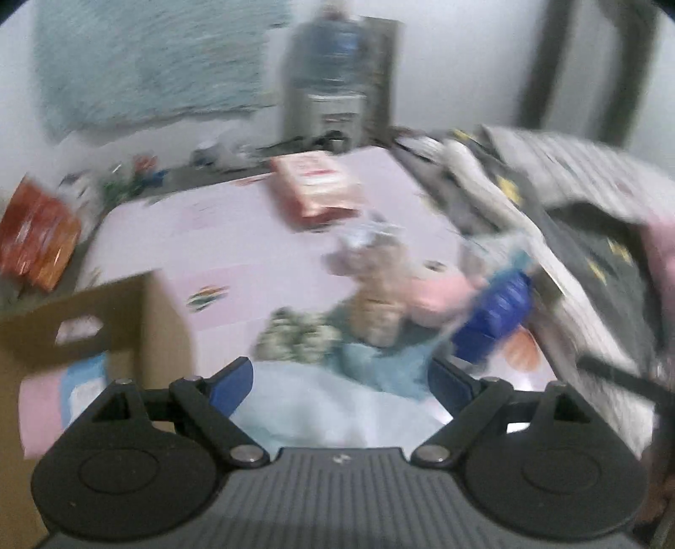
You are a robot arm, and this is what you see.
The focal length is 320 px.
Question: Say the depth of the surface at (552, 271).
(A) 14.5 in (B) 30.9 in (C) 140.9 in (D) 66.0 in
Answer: (A)

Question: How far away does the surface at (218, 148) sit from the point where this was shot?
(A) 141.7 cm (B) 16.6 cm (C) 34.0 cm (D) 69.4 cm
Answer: (A)

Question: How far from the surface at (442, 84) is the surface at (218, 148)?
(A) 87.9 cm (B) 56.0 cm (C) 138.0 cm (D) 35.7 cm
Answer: (C)

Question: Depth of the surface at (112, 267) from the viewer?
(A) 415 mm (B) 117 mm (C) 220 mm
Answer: (A)

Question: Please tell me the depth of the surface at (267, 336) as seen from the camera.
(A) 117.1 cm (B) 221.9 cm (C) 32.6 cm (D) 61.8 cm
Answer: (C)

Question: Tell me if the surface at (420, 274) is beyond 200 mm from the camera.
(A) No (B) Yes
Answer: (B)

